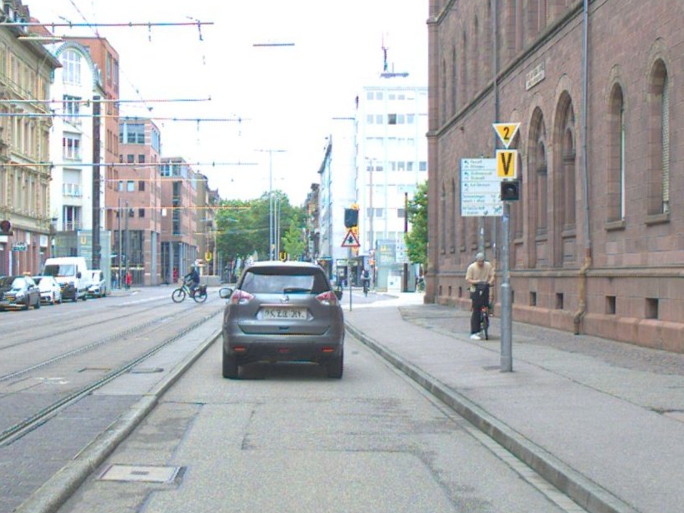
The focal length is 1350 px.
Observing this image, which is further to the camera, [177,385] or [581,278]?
[581,278]

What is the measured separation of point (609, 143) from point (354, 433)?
17.3 metres

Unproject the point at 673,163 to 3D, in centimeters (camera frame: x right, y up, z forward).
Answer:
(592, 159, 2425)

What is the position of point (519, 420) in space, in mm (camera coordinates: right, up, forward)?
(1769, -1561, 13477)

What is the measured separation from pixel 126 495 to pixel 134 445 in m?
2.66

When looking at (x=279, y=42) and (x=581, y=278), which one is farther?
(x=279, y=42)

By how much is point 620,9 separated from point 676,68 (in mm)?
4161

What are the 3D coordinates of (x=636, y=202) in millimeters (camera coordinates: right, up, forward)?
(5788, 1005, 26620)

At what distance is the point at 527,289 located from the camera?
37.7 meters

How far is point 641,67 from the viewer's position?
26390 millimetres

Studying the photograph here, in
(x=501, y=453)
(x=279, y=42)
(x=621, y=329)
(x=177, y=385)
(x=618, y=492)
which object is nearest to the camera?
(x=618, y=492)

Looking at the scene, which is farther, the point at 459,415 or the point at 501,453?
the point at 459,415

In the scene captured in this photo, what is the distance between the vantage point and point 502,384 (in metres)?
17.8

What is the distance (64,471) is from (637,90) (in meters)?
19.1

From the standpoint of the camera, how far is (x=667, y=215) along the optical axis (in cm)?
2443

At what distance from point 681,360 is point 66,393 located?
9865 mm

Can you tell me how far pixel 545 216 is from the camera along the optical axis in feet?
125

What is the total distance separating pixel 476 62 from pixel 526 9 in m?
11.2

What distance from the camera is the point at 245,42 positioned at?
52.7 meters

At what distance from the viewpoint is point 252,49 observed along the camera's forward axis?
52.8 meters

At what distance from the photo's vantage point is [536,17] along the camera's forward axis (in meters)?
38.3

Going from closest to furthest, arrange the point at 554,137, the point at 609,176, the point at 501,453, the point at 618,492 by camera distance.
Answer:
the point at 618,492 < the point at 501,453 < the point at 609,176 < the point at 554,137

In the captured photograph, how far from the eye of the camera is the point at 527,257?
126 ft
